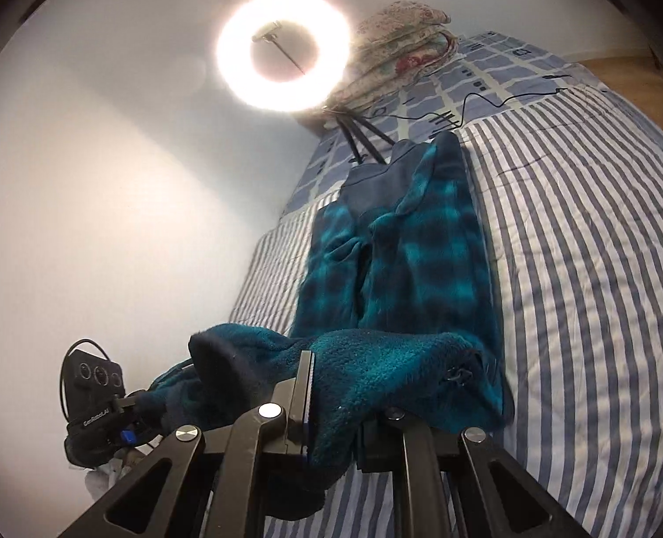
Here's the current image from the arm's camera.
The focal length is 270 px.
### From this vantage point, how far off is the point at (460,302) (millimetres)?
about 227 millimeters

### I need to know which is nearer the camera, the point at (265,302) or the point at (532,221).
the point at (532,221)

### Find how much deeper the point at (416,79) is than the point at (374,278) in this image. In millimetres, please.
about 527 millimeters

